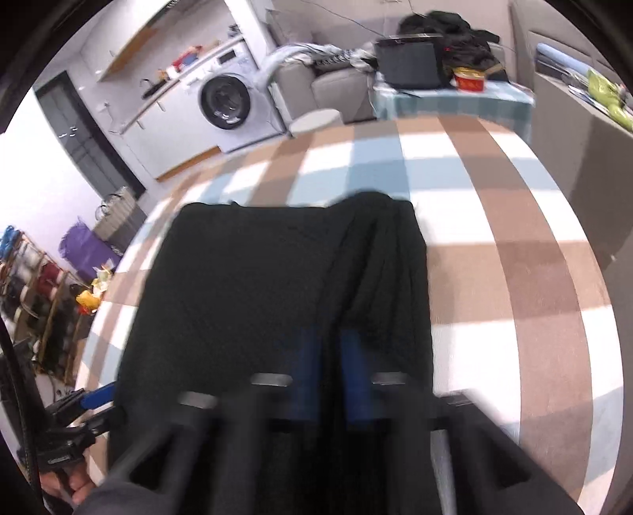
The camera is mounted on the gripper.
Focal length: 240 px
Tell me by how much pixel (395,90) is farther from the camera than the garment @ (276,285).
Answer: In this image, pixel (395,90) is behind the garment @ (276,285) by roughly 49.9 centimetres.
Tell me by how much pixel (156,134) is farther from the camera than pixel (514,309).
Answer: In this image, pixel (156,134) is behind pixel (514,309) by roughly 176.3 centimetres.
Tell me by how much pixel (253,121) is farther from the camera than pixel (508,384).
Answer: In this image, pixel (253,121) is behind pixel (508,384) by roughly 156.1 centimetres.
Tell me by how much pixel (482,247) is farther from the camera than pixel (352,359).
Answer: In this image, pixel (482,247) is behind pixel (352,359) by roughly 7.3 centimetres.
I'd like to know the distance between the garment @ (276,285) and pixel (253,121).
Answer: The distance separating the garment @ (276,285) and pixel (253,121) is roughly 204.3 centimetres.
How far from pixel (395,90) is pixel (156,134)?
Answer: Pixel (156,134) and pixel (395,90) are 265.3 centimetres apart.
